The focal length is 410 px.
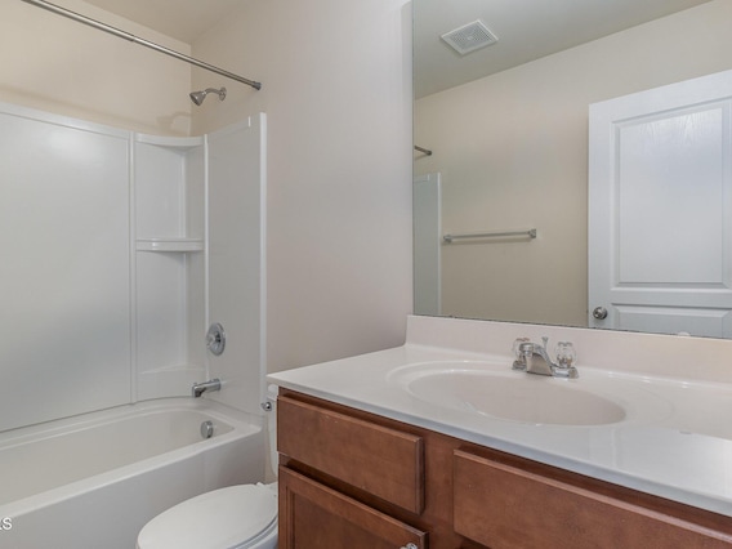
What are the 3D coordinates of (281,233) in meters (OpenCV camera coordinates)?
(-0.37, -0.18, 1.86)

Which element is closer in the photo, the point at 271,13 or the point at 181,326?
the point at 271,13

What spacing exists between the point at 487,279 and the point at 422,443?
674mm

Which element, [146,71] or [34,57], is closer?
[34,57]

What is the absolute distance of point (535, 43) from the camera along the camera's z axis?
1.17 meters

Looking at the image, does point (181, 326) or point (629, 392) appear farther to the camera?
point (181, 326)

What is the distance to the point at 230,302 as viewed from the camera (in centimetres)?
211

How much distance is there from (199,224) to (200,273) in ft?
0.89

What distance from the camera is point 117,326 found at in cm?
218

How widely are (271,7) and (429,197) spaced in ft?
4.25

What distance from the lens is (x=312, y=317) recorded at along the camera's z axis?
172 centimetres

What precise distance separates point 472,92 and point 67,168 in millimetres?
1888

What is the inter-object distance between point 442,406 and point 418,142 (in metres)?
0.94

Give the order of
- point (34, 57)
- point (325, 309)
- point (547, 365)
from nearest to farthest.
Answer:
point (547, 365)
point (325, 309)
point (34, 57)

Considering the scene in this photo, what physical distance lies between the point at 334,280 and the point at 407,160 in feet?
1.76

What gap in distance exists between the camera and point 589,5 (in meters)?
1.07

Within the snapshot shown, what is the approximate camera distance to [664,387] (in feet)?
2.83

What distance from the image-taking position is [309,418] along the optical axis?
91 centimetres

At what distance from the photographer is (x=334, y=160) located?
1.64m

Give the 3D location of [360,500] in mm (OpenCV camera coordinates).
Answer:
(-11, 443, 811)

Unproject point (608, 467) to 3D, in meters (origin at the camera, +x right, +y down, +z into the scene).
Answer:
(0.31, 0.24, 0.51)

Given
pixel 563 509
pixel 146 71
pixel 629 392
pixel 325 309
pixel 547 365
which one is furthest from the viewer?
pixel 146 71

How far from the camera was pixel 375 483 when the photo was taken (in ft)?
2.54
